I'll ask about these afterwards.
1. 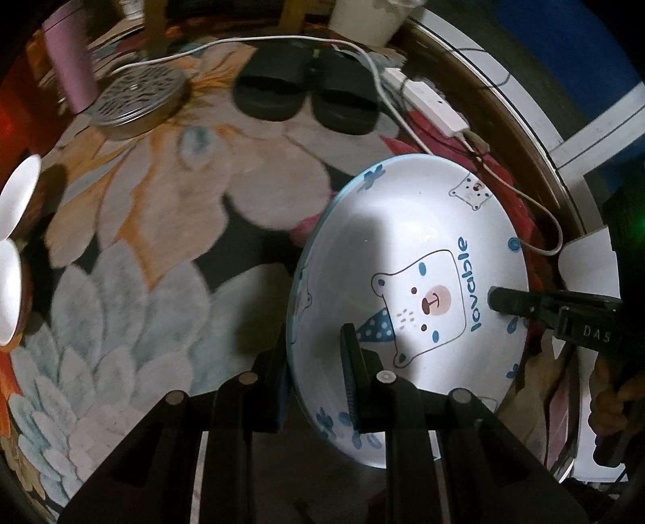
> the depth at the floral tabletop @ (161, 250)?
18.8 cm
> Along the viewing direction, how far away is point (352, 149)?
27.9 cm
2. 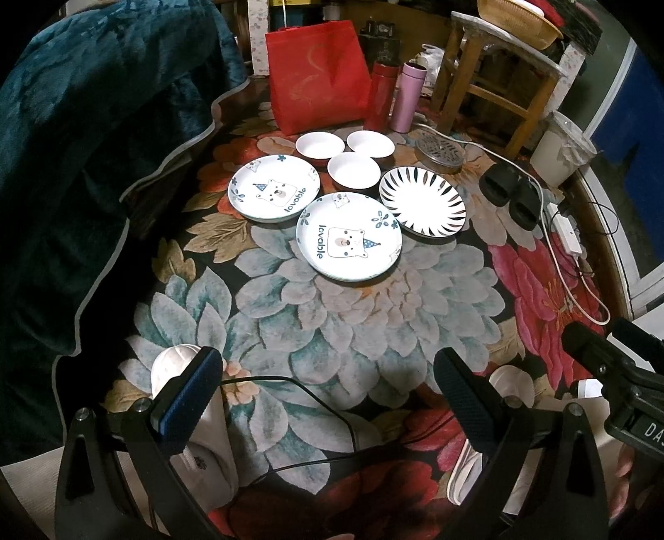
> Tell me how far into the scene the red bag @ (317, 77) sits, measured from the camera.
45.6 cm
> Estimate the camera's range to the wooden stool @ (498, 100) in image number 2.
49.2 cm
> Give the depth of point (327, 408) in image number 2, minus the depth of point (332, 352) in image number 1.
21.8 cm
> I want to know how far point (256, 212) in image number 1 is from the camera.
22.3 cm
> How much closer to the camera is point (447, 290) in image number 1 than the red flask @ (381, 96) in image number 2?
34.8 cm
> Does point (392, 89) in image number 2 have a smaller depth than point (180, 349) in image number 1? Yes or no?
no
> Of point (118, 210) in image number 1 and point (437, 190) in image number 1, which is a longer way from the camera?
point (118, 210) in image number 1
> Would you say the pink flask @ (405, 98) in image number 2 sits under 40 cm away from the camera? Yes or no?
no
